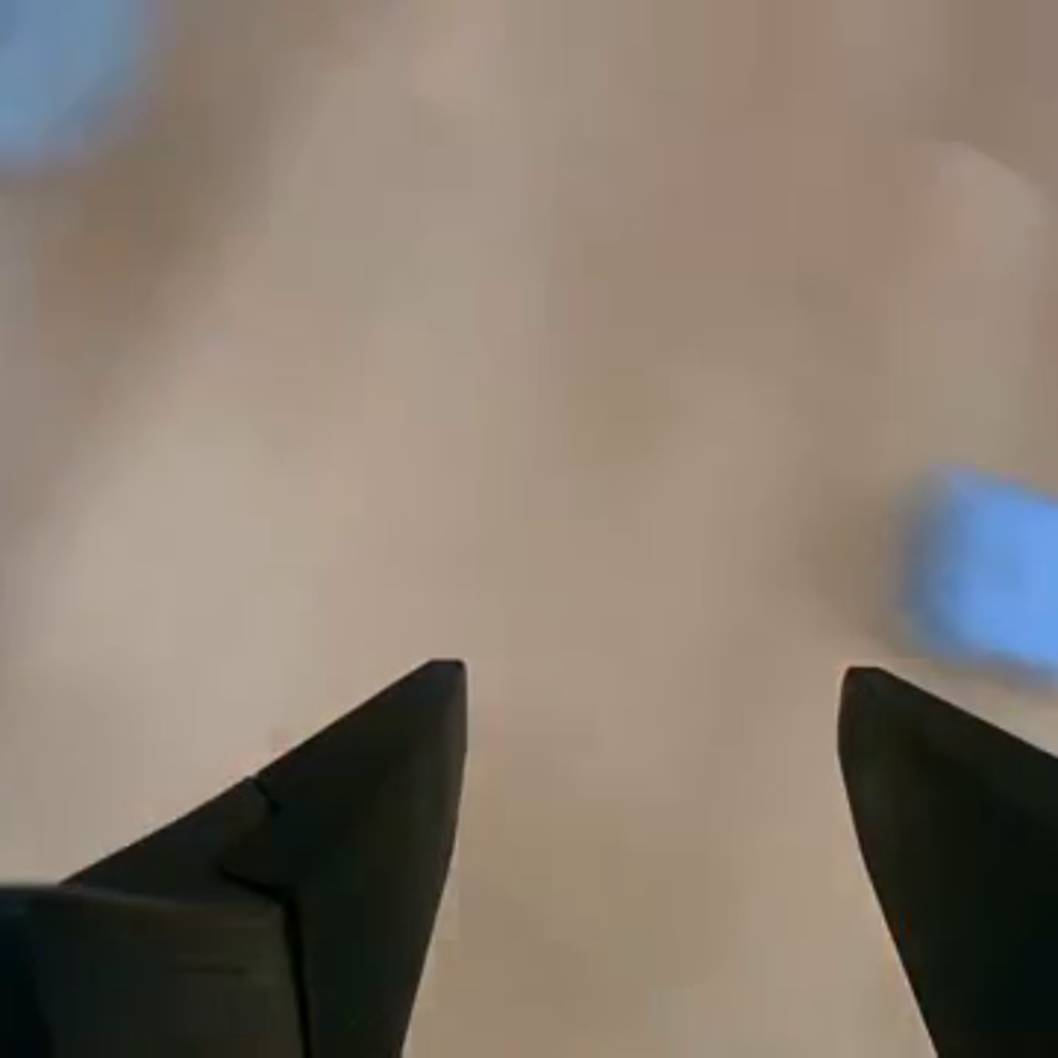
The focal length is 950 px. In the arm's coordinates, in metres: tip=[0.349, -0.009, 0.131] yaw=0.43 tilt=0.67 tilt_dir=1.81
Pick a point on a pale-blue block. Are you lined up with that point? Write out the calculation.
Pale-blue block: pixel (1035, 577)
Spot straight below the gripper: (520, 778)
Offset right in the image ≈ 0.127 m
Offset up in the image ≈ 0.049 m
Image right, in the arm's axes = (cos(yaw), sin(yaw)) = (cos(0.43), sin(0.43)) = (0.909, 0.417)
Image up, in the arm's axes = (-sin(yaw), cos(yaw)) = (-0.417, 0.909)
Move = offset right · image right + offset up · image up = 0.127 · (0.909, 0.417) + 0.049 · (-0.417, 0.909) = (0.095, 0.098) m
Target = tip + move = (0.349, -0.009) + (0.095, 0.098) = (0.444, 0.089) m
Length of the move = √(0.095² + 0.098²) = 0.136 m
Lined up (within 0.02 m)? 0.136 ≥ 0.02, so no
